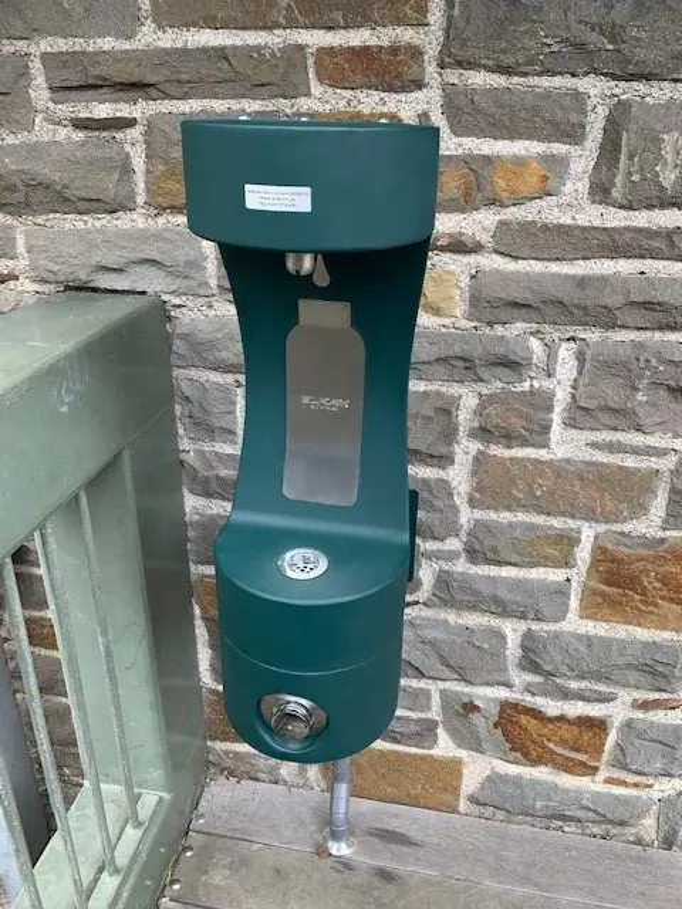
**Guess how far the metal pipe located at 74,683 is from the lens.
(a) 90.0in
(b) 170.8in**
a

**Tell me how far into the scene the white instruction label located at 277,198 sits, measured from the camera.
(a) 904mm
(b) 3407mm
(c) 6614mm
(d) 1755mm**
d

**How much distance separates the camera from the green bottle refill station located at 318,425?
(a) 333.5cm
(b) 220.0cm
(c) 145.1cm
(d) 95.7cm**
b

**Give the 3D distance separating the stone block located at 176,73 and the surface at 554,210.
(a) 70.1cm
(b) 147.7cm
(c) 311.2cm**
a

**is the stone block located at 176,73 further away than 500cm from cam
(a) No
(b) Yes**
a

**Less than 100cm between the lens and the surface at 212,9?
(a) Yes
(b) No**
b

